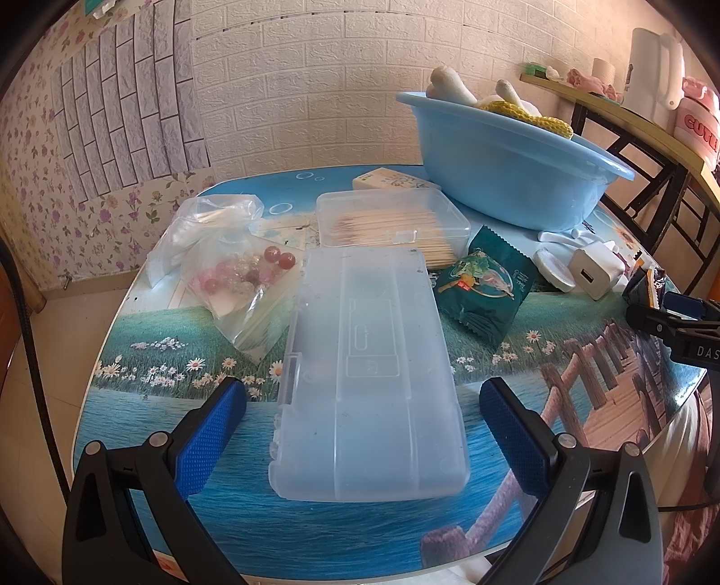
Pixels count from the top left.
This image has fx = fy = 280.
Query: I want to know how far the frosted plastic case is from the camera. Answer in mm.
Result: 86 millimeters
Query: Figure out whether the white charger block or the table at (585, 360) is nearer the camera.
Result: the table
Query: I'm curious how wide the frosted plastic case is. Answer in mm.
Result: 57 millimeters
